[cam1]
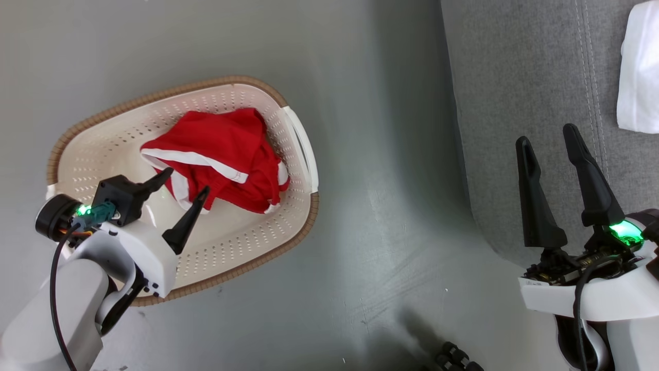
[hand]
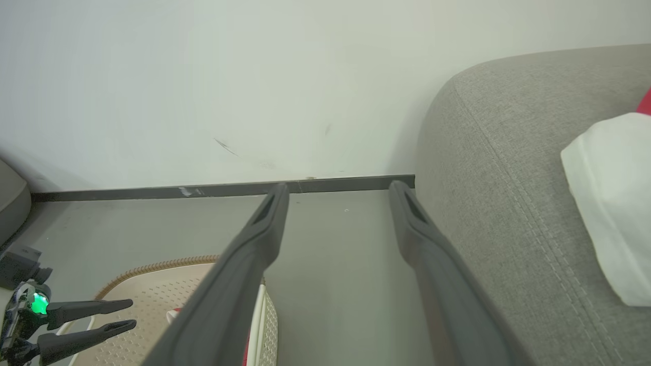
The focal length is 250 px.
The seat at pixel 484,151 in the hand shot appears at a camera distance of 0.23 m.
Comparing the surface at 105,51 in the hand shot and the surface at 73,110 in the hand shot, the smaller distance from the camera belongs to the surface at 105,51 in the hand shot.
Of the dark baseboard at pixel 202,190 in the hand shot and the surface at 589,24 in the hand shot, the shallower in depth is the surface at 589,24 in the hand shot.
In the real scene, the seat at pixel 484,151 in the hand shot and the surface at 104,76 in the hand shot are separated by 0.67 m, point to point.
